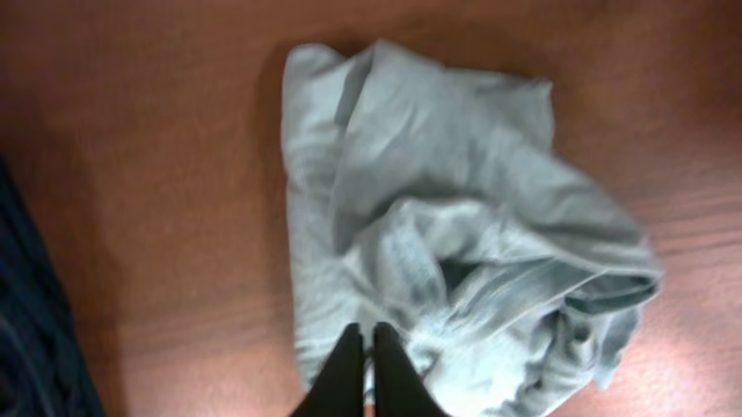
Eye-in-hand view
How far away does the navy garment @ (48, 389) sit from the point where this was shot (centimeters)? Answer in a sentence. From the viewpoint of this photo, the navy garment is 23.4 centimeters away.
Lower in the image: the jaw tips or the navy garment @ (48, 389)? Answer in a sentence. In the image, the navy garment @ (48, 389) appears lower than the jaw tips.
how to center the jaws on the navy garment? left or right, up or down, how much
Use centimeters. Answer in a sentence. For a straight-on approach to the navy garment, shift the end effector 20.3 centimeters to the left and 13.2 centimeters down.
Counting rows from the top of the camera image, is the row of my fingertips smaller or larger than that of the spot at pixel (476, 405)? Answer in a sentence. The row number is smaller for the fingertips.
